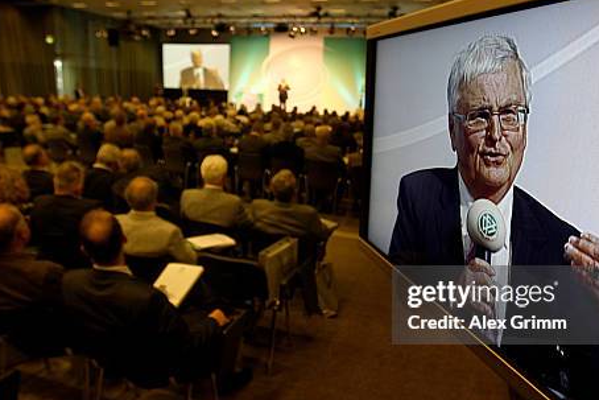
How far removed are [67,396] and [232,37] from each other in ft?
66.3

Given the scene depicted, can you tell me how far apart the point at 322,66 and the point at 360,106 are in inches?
122

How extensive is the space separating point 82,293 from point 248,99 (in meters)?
19.4

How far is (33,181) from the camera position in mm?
4222

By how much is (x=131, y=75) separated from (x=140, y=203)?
2098 centimetres

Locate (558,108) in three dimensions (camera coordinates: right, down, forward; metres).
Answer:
(0.39, -0.14, 0.70)

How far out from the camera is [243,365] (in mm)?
3089

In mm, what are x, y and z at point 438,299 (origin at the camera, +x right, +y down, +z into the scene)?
(303, 215, 1012)

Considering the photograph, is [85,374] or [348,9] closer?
[85,374]

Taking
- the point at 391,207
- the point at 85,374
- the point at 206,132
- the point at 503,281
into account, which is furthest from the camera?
the point at 206,132

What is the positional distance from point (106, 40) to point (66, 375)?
20.1 m

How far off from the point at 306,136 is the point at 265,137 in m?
0.90

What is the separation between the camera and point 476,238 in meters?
0.89

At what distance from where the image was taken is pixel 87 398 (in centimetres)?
246

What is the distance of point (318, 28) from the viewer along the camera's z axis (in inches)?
745

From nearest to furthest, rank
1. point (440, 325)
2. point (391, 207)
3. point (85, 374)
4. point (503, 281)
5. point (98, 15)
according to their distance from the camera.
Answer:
point (503, 281), point (440, 325), point (391, 207), point (85, 374), point (98, 15)

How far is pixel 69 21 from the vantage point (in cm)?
1837

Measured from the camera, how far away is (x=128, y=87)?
21784 millimetres

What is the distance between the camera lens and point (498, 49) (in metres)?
0.81

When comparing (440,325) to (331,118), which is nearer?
(440,325)

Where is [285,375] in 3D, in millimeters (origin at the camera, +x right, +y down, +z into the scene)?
(-86, 1109, 2966)

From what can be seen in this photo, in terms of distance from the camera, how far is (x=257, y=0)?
14556 millimetres

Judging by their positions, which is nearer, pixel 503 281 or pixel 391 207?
pixel 503 281
